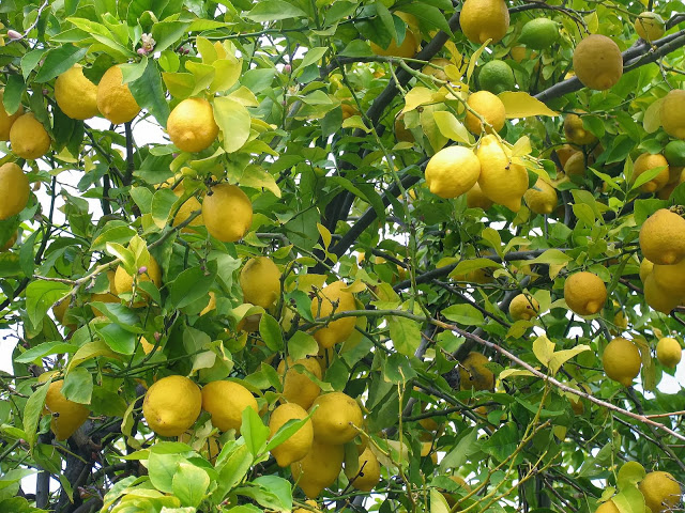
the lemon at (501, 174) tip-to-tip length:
0.1 meters.
